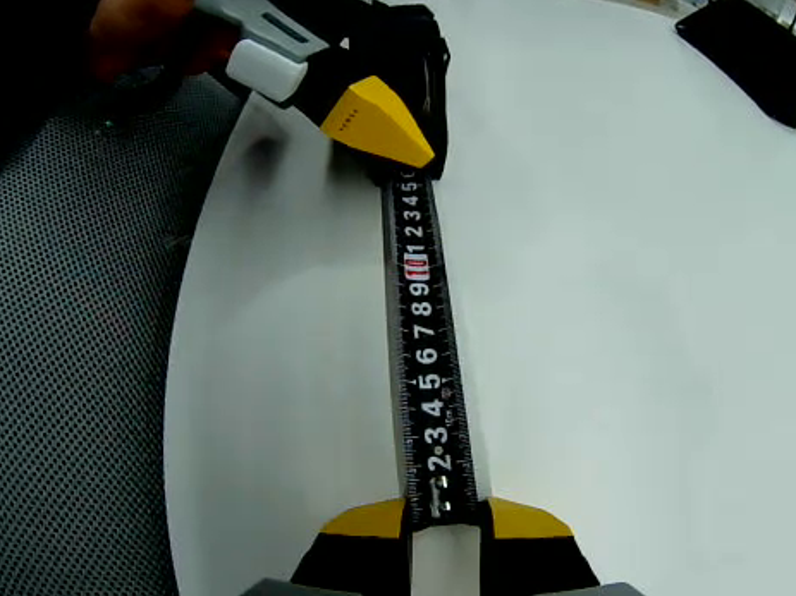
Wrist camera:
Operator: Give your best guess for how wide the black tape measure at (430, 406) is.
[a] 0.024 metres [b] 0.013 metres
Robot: a
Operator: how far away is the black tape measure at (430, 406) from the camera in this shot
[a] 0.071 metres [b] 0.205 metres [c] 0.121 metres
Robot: c
